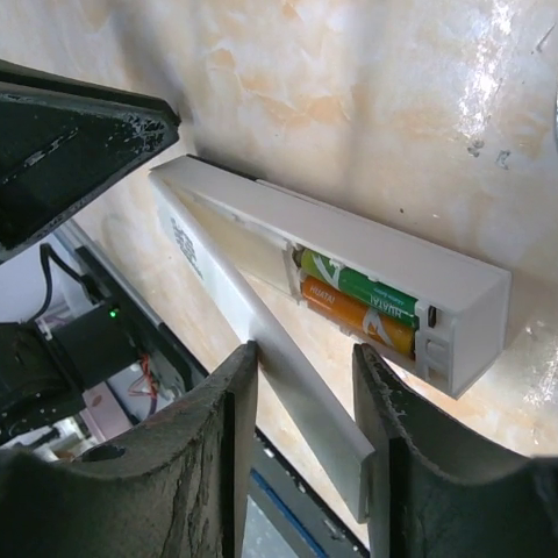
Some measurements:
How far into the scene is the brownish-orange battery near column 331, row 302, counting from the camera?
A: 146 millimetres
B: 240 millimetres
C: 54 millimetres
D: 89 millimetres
A
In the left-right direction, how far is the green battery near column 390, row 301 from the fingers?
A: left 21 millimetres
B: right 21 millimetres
B
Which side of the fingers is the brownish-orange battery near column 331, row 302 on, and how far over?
right 7 millimetres
